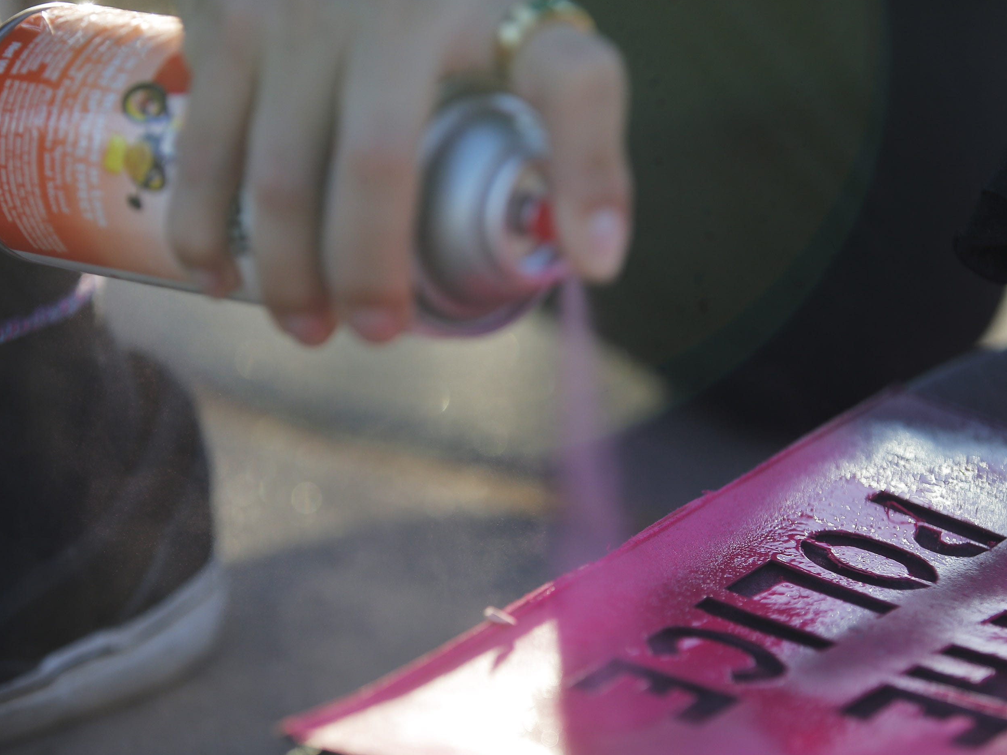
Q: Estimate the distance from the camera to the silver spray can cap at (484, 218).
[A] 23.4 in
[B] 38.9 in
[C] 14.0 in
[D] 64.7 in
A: [C] 14.0 in
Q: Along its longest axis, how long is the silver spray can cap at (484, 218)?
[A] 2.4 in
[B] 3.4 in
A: [A] 2.4 in
